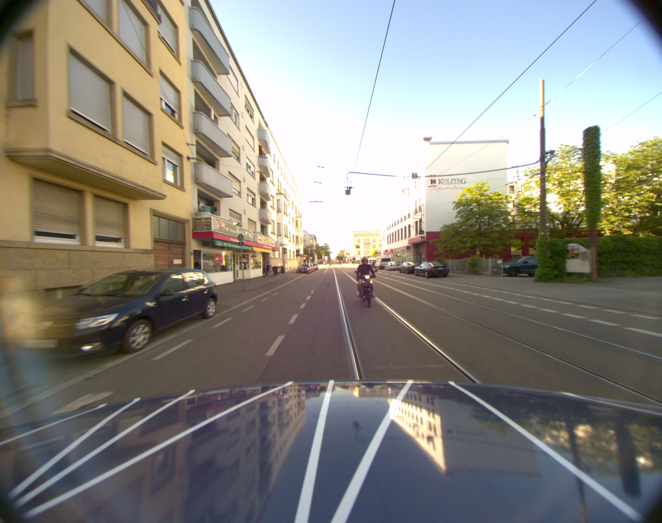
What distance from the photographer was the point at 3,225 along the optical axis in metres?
5.27

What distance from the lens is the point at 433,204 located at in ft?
102

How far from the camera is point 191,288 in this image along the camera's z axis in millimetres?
6148

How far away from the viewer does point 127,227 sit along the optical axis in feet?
27.7

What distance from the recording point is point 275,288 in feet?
51.9

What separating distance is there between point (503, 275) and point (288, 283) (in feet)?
53.8

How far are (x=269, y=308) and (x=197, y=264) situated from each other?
259 inches

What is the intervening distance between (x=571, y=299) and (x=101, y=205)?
17.5m

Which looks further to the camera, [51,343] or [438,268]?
[438,268]

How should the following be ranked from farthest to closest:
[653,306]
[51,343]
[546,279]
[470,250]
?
1. [470,250]
2. [546,279]
3. [653,306]
4. [51,343]

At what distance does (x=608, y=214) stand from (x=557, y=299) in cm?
2418

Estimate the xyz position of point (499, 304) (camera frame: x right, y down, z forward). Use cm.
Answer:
(612, 148, 850)

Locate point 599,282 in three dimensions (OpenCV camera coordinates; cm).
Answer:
(1350, 91, 1174)

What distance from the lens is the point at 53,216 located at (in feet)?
20.8

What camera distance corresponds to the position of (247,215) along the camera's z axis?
20.4 meters

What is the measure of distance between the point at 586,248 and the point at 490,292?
21.0ft

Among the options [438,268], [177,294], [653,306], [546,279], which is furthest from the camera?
[438,268]

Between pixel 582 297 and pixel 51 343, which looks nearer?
pixel 51 343

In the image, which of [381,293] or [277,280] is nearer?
[381,293]

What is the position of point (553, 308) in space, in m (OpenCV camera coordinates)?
(7.45, 1.49, 7.82)

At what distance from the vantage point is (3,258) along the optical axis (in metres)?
5.24

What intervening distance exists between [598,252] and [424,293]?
10585 mm

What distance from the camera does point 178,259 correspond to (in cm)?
1145
